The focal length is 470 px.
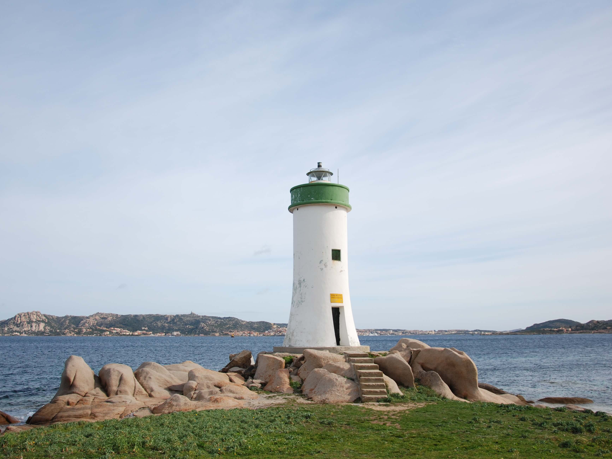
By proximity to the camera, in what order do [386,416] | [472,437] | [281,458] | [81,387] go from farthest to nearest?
[81,387], [386,416], [472,437], [281,458]

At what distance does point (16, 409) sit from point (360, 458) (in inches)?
799

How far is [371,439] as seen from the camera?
10.2 metres

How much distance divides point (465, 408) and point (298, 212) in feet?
31.0

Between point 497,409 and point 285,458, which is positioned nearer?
point 285,458

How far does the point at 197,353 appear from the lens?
73177mm

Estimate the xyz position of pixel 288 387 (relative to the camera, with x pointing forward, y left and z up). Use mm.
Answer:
(16157, 621, -5420)

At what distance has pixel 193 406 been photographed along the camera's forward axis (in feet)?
45.3

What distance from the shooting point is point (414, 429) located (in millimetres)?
11224

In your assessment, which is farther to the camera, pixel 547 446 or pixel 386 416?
pixel 386 416

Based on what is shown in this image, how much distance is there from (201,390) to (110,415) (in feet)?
10.2

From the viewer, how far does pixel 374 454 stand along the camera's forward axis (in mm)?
9090

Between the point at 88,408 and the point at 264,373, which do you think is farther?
the point at 264,373

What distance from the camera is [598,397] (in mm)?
24825

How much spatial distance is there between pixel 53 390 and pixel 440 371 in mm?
23467

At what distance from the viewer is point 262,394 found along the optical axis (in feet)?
51.8

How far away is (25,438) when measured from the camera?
1026cm

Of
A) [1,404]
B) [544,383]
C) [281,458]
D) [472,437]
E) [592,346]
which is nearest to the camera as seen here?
[281,458]

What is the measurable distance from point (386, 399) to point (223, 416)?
5308 millimetres

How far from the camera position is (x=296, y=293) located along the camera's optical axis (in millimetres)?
19230

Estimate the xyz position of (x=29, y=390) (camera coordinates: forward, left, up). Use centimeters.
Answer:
(2921, 1742, -1012)

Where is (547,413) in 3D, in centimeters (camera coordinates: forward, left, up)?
(1402, -704, -539)

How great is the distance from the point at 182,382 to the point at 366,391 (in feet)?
26.3
